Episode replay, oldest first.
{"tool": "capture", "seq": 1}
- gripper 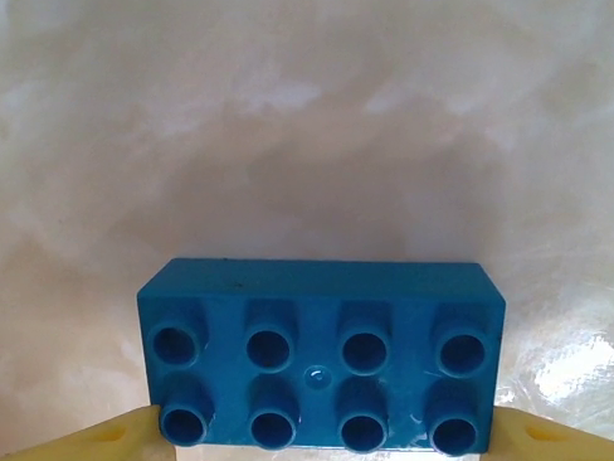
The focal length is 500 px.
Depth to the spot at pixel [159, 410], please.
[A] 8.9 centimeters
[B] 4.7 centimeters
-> A
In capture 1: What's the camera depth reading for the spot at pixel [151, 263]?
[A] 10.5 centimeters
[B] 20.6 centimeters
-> A
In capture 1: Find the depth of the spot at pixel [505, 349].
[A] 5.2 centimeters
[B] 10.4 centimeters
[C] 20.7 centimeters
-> B
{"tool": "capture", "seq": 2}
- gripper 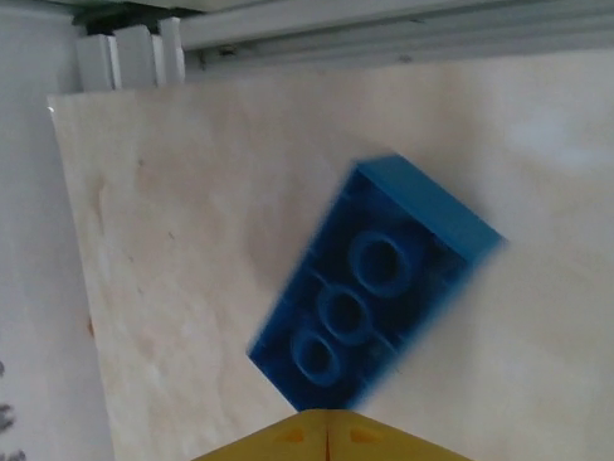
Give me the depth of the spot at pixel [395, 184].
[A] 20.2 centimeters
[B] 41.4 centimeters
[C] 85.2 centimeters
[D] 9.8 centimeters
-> D
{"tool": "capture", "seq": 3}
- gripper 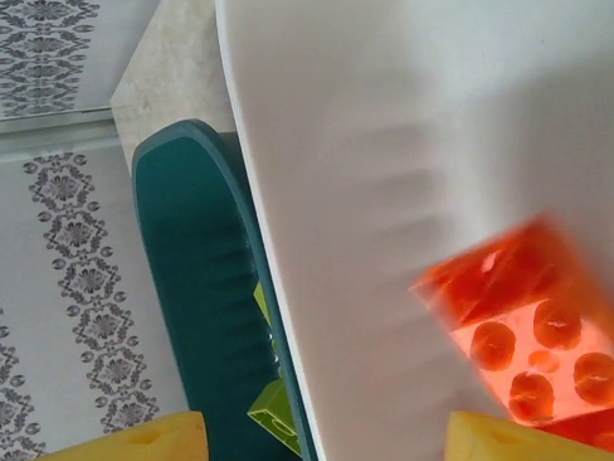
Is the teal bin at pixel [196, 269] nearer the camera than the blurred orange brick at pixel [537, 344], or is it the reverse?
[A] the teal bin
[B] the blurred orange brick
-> B
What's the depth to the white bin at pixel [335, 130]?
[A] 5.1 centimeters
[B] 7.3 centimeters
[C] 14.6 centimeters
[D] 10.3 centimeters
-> C
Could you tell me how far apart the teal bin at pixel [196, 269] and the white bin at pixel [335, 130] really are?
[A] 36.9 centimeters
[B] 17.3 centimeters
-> B
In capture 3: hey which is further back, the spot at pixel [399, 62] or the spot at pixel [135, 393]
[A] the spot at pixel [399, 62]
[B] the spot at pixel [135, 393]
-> B
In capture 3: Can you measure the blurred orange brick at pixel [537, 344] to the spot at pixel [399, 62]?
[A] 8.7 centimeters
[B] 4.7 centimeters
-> A
